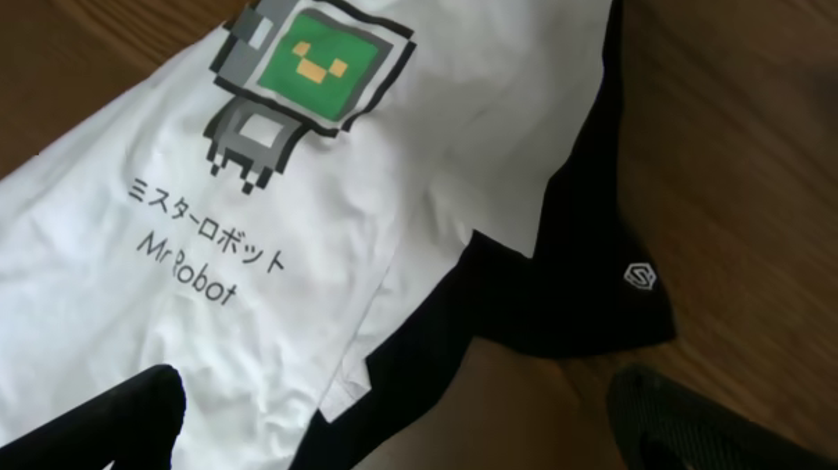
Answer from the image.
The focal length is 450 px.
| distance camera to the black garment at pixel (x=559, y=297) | 10 inches |
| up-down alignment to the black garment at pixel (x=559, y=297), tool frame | 3 inches down |
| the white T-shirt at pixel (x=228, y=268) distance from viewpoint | 10 inches |
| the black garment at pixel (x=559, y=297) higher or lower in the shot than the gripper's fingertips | higher |
